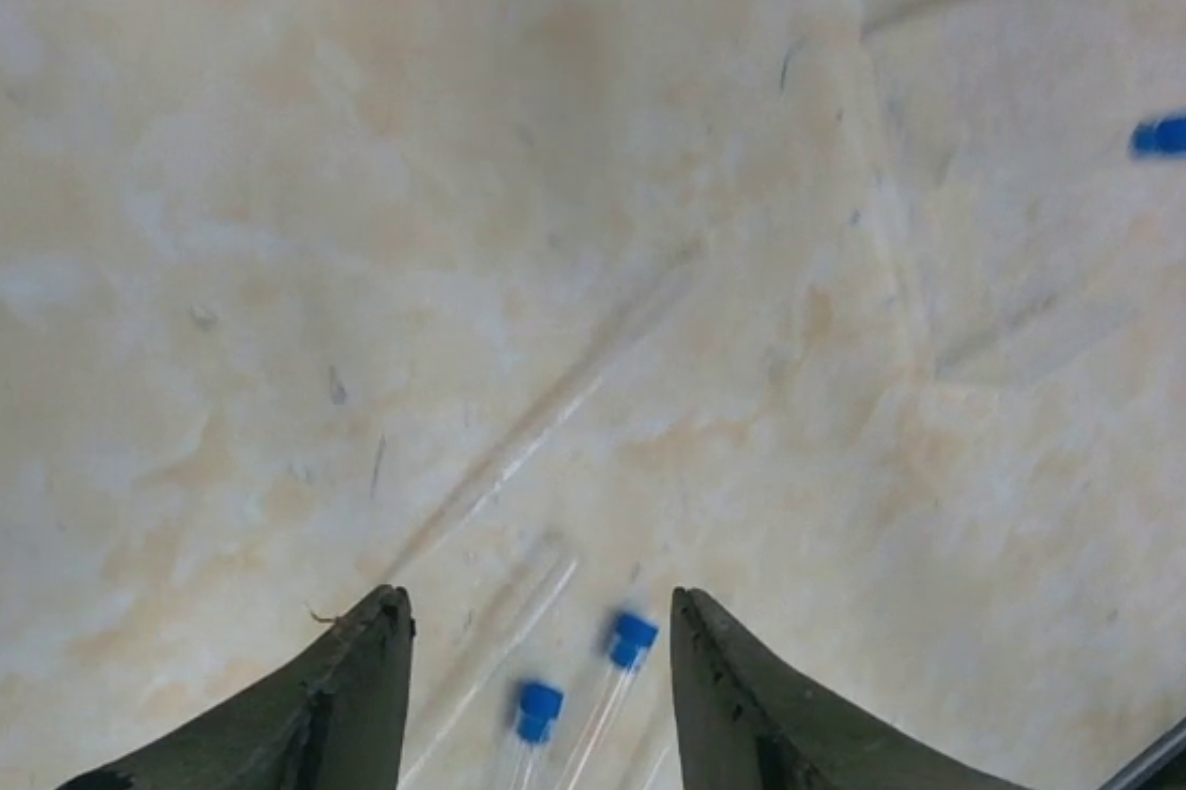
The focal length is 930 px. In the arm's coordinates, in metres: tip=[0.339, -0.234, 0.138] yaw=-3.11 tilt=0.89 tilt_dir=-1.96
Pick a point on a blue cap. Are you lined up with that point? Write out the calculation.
Blue cap: pixel (540, 699)
Spot straight below the gripper: (347, 528)
Gap right in the picture ≈ 0.059 m
Gap up in the picture ≈ -0.056 m
Picture right, in the arm's axes = (cos(yaw), sin(yaw)) = (cos(-3.11), sin(-3.11)) = (-1.000, -0.032)
Picture up, in the arm's axes = (-sin(yaw), cos(yaw)) = (0.032, -1.000)
Move = gap right × picture right + gap up × picture up = 0.059 × (-1.000, -0.032) + (-0.056) × (0.032, -1.000) = (-0.061, 0.054) m
Goal = tip + move = (0.339, -0.234) + (-0.061, 0.054) = (0.278, -0.180) m
Distance to move = √((-0.061)² + 0.054²) = 0.081 m
Lined up (within 0.02 m)? 0.081 ≥ 0.02, so no
